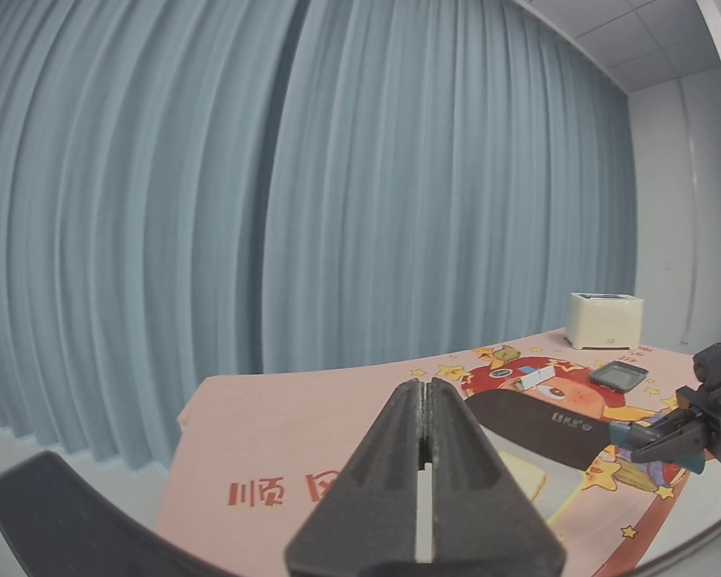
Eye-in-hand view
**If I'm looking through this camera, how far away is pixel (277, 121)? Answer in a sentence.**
The camera is separated from pixel (277, 121) by 91.1 centimetres.

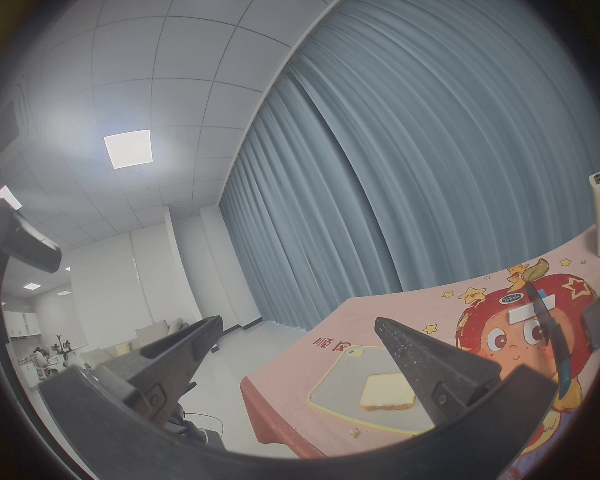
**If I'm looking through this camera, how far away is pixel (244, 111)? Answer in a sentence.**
The camera is separated from pixel (244, 111) by 160.7 centimetres.

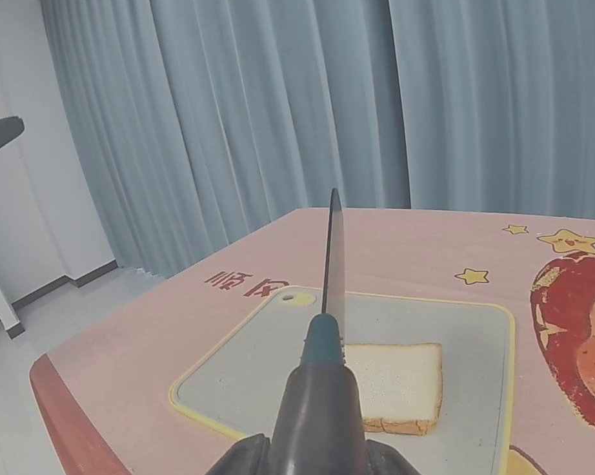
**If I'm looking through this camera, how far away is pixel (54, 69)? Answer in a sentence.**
The camera is separated from pixel (54, 69) by 262.2 centimetres.

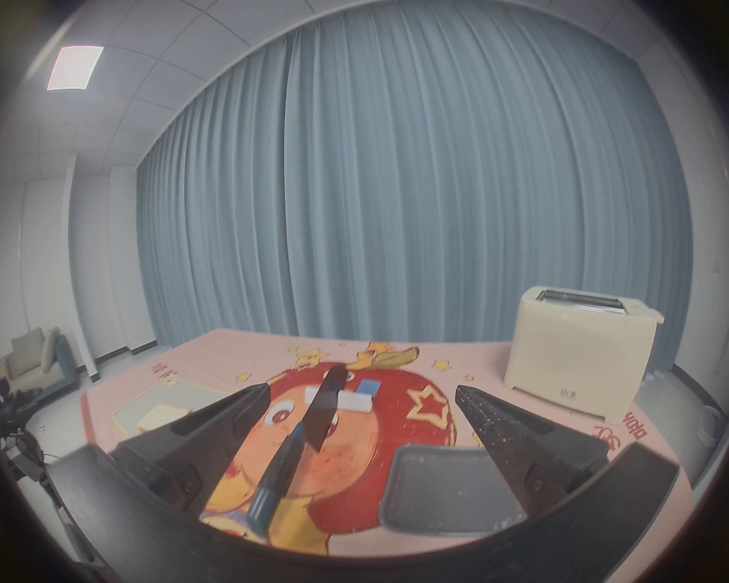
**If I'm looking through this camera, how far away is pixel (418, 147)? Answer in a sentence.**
The camera is separated from pixel (418, 147) by 78.9 centimetres.

